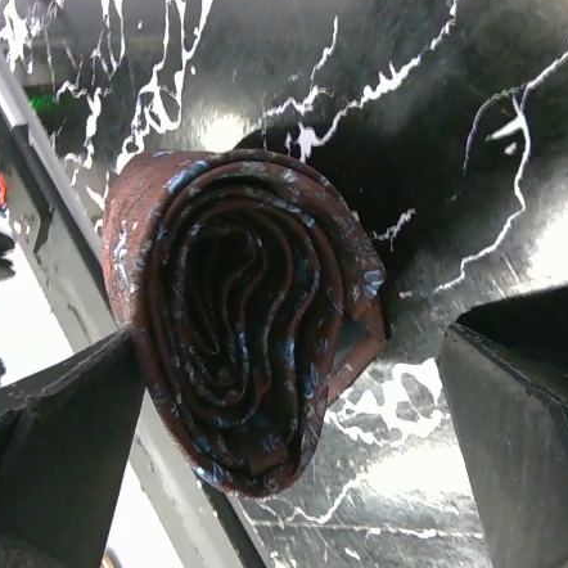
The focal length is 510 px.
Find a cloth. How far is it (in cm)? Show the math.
Position in the image: (238, 258)
Opposite edges: (139, 355), (373, 247)
Size in the image = sqrt((373 - 139)^2 + (355 - 247)^2) = 258 px
Actual size: about 6.9 cm
Depth = focal length * actual size / size in the image = 510 * 6.9 / 258 = 13.6 cm
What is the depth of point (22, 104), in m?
0.349
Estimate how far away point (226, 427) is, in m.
0.141
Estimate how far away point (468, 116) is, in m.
0.125
